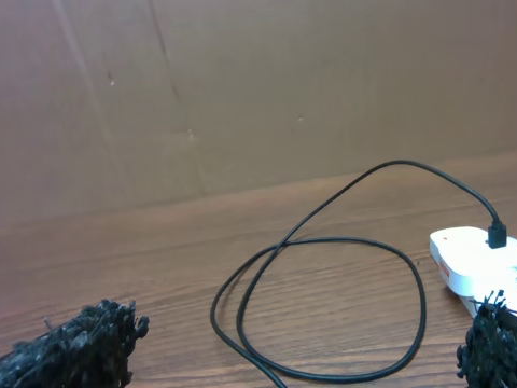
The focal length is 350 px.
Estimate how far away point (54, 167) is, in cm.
62.8
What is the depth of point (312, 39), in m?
0.540
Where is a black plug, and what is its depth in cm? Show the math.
Pixel: (498, 227)
Endpoints: (497, 220), (497, 247)
Size in the image = 247 - 220 = 27 px
Real size ~ 2.4 cm
Depth = focal length * real size / size in the image = 350 * 2.4 / 27 = 31.1 cm
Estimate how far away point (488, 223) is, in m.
0.434
